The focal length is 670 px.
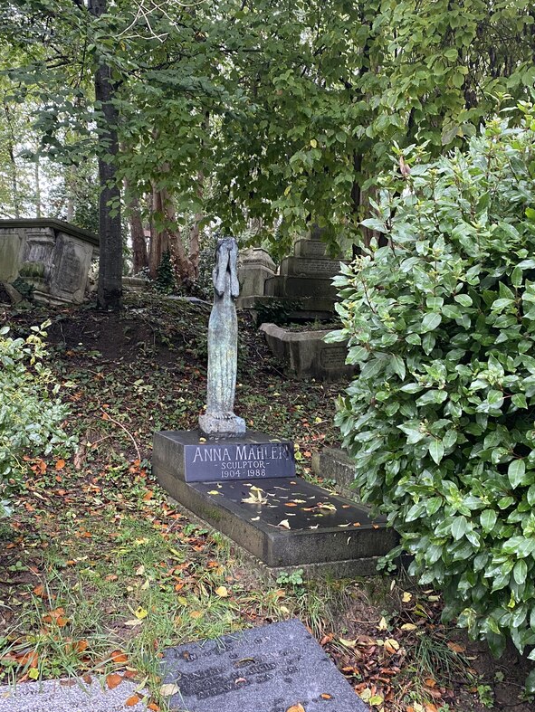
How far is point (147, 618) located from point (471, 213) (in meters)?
2.67

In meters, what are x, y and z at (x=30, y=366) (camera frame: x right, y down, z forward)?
(-2.67, 0.12, 7.60)

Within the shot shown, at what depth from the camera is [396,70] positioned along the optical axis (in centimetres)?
564

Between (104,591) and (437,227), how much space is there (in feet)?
8.92

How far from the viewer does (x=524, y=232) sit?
3.06m

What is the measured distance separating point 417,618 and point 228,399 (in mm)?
2516

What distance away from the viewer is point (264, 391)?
8.90 metres

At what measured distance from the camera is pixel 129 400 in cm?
734

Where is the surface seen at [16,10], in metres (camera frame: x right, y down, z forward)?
(-2.76, -3.80, 7.19)

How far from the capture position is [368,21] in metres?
7.00

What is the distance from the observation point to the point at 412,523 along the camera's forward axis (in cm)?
340

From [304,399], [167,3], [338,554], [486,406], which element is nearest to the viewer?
[486,406]

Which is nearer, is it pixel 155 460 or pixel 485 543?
pixel 485 543

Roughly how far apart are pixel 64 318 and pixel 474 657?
262 inches

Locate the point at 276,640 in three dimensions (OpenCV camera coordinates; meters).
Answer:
(0.05, 1.46, 3.57)

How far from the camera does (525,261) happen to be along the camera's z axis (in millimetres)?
2863

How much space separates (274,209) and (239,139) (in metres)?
0.83

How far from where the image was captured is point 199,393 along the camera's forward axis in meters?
7.78

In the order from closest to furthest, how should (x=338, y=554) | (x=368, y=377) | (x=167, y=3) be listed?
(x=368, y=377), (x=338, y=554), (x=167, y=3)

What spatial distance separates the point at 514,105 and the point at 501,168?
3.10 meters

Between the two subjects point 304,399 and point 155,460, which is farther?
point 304,399

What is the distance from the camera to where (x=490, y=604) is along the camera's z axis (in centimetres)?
308

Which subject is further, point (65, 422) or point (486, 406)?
point (65, 422)
